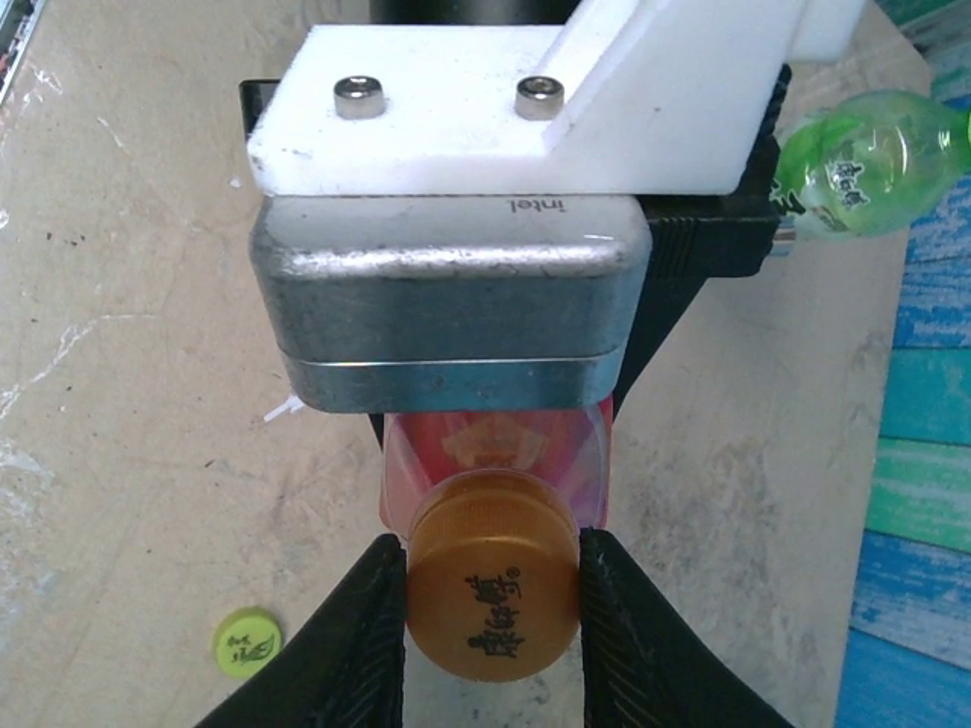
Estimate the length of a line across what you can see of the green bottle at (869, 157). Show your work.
True span ≈ 6.4 cm
Edges: (864, 94), (877, 234)
Span in pixels = √((877 - 864)² + (234 - 94)²) = 141 px
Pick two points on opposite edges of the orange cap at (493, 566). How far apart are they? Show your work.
True span ≈ 3.3 cm
Edges: (493, 470), (493, 680)
Span in pixels = 680 - 470 = 210 px
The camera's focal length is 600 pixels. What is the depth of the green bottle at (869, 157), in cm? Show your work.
Distance = focal length · true span / span in pixels = 600 · 6.4 / 141 = 27.2 cm
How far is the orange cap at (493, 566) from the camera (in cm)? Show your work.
Distance = focal length · true span / span in pixels = 600 · 3.3 / 210 = 9.4 cm
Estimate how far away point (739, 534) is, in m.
0.475
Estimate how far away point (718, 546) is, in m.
0.462
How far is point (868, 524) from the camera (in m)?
0.584
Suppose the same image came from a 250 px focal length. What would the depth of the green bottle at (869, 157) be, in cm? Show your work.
Distance = focal length · true span / span in pixels = 250 · 6.4 / 141 = 11.3 cm
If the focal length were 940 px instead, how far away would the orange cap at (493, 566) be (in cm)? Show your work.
Distance = focal length · true span / span in pixels = 940 · 3.3 / 210 = 14.8 cm
